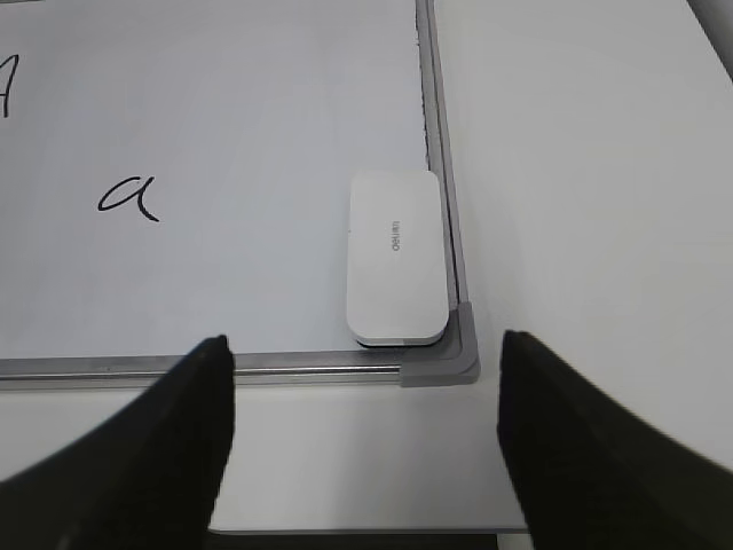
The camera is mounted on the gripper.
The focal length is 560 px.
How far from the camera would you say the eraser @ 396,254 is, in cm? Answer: Looks like 35.3 centimetres.
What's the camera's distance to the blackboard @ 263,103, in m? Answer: It's about 0.484 metres away.
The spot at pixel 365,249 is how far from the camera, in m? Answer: 0.357 metres, roughly.
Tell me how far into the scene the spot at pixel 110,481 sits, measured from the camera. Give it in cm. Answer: About 7.0 centimetres from the camera.
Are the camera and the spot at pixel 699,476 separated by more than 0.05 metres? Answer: yes
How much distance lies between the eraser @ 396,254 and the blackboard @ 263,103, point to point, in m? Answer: Roughly 0.214 metres in a straight line.
